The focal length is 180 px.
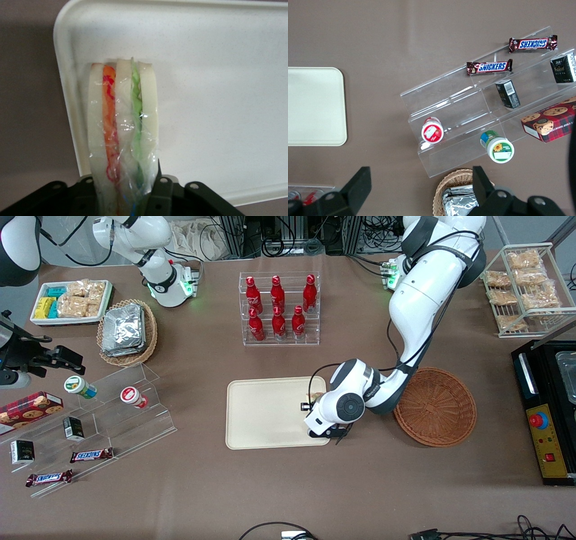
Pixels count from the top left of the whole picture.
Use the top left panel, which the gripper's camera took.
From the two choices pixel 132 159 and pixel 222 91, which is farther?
pixel 222 91

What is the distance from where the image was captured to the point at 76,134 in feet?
0.574

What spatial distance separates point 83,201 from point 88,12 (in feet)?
0.424

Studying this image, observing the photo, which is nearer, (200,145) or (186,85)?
(186,85)

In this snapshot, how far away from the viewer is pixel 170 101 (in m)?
0.179

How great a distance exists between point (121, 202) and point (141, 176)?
0.019 metres

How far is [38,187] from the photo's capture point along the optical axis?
0.651 feet

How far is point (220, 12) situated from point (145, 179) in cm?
15.0

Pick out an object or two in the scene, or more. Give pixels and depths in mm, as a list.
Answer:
- tray [216, 90]: 184 mm
- sandwich [122, 130]: 112 mm

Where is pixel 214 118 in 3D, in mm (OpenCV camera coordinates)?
(79, 9, 199)

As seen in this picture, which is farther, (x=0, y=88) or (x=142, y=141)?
(x=0, y=88)

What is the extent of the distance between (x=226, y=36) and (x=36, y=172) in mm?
239

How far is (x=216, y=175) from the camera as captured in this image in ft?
0.796

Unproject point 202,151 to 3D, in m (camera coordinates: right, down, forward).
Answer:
(0.072, 0.052, 0.218)

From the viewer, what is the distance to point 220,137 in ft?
0.701

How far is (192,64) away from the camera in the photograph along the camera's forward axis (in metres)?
0.166

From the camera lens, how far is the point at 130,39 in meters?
0.146

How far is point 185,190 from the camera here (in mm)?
101
